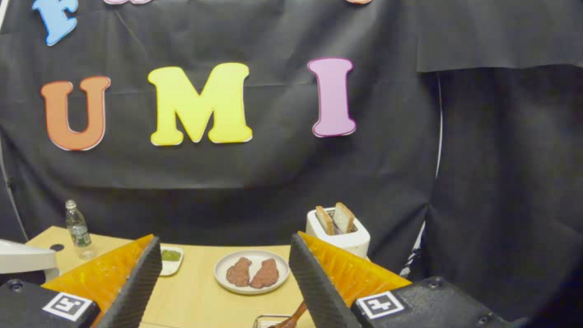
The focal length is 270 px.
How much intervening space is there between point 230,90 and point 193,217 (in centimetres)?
52.7

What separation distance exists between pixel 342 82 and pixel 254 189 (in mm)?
528

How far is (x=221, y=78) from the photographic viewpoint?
83.8 cm

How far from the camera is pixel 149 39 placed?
0.737 metres

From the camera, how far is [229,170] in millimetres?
886

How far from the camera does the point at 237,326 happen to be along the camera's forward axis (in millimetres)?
464

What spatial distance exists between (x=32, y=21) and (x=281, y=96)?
42.51 inches

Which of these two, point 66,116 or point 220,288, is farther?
point 66,116

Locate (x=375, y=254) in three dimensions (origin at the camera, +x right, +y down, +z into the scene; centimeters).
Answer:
(38.3, 43.9, 105.2)

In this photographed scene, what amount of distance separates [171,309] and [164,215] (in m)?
0.462

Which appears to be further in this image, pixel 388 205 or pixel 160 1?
pixel 388 205

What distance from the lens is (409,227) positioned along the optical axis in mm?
1047

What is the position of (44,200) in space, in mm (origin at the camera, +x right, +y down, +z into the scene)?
(-958, 211, 710)

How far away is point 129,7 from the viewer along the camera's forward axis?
2.221 ft

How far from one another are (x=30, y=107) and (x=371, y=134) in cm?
130.4

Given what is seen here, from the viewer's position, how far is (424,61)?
93.4 cm

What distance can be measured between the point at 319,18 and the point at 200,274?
40.88 inches

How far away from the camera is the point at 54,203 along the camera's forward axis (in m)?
0.725

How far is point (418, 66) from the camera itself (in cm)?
95.3

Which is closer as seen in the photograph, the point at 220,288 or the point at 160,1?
the point at 220,288

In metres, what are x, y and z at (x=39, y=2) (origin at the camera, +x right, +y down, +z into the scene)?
(-0.955, -0.736, 0.480)
